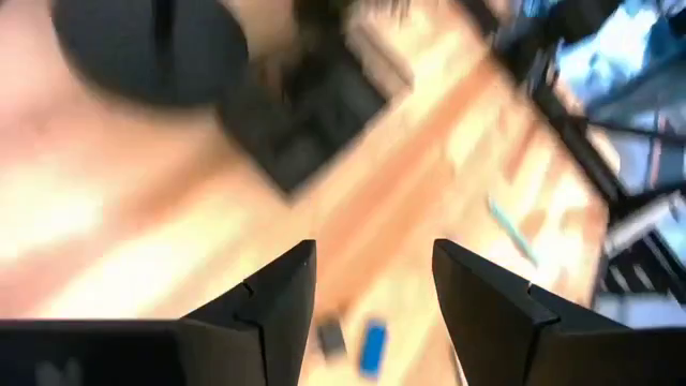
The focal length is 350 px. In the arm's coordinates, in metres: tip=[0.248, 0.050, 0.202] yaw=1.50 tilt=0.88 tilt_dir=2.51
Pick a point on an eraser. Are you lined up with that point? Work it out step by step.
Eraser: at (373, 345)
Where the gripper would land, going straight down: (215, 299)
Error right in the picture ≈ 0.152 m
Error up in the picture ≈ -0.039 m
Picture right, in the arm's axes = (cos(yaw), sin(yaw)) = (cos(1.50), sin(1.50)) = (0.071, 0.997)
Picture up, in the arm's axes = (-sin(yaw), cos(yaw)) = (-0.997, 0.071)
Move = error right * picture right + error up * picture up = 0.152 * (0.071, 0.997) + (-0.039) * (-0.997, 0.071) = (0.050, 0.149) m
Target = tip + move = (0.248, 0.050) + (0.050, 0.149) = (0.298, 0.199) m
Length of the move = sqrt(0.050^2 + 0.149^2) = 0.157 m
Lined up (within 0.02 m)? 0.157 >= 0.02, so no
